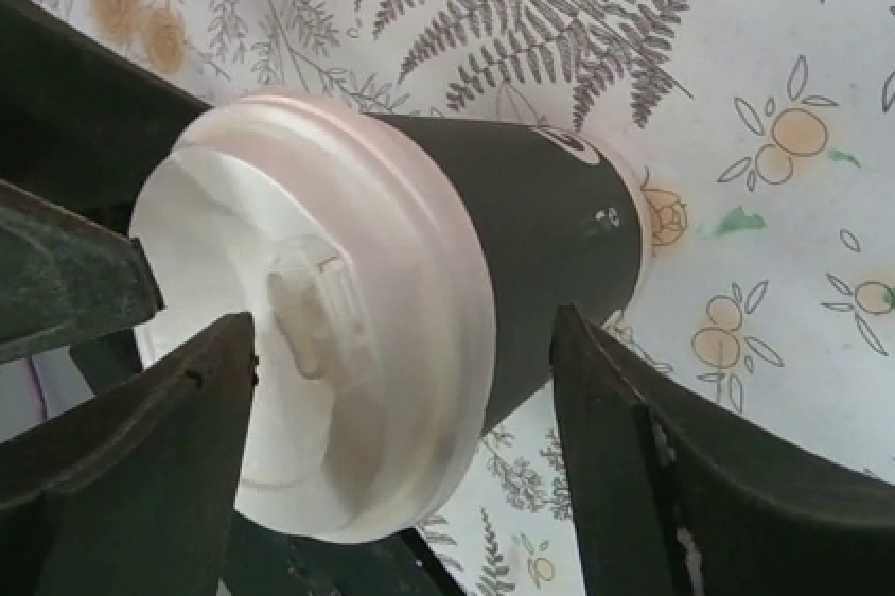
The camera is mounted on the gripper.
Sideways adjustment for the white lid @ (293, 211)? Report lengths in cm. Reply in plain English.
Just about 1.8 cm to the left.

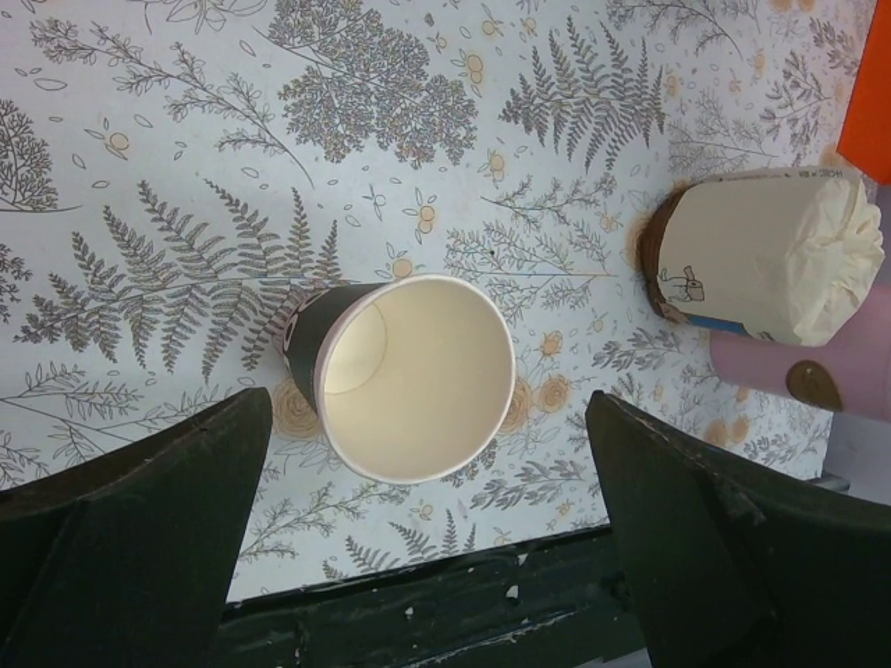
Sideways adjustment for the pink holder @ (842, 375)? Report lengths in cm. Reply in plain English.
Just about 30.6 cm to the right.

